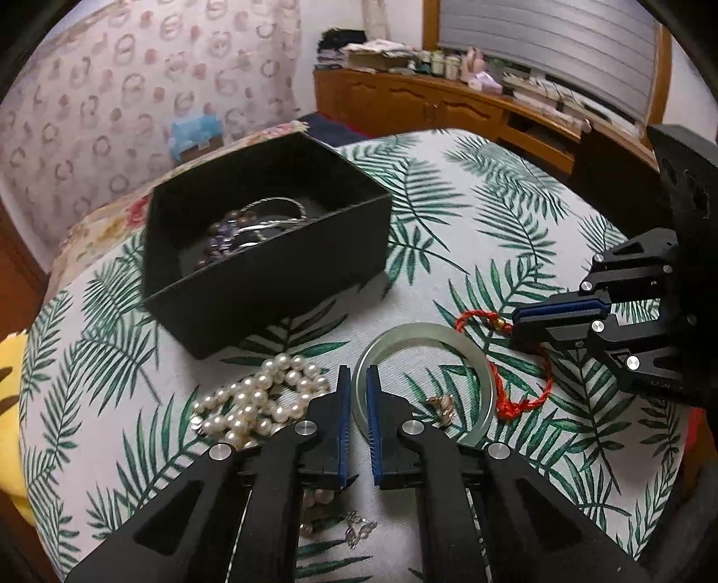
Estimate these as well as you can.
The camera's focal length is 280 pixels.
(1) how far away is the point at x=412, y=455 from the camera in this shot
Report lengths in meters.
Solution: 0.070 m
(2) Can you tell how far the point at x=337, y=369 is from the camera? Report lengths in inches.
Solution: 5.3 in
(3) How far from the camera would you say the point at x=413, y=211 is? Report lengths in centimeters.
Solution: 21.0 cm
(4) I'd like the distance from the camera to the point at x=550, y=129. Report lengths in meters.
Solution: 0.802 m
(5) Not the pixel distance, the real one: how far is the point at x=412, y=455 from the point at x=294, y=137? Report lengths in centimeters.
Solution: 22.1 cm
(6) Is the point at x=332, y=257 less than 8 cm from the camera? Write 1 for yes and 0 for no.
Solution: 0
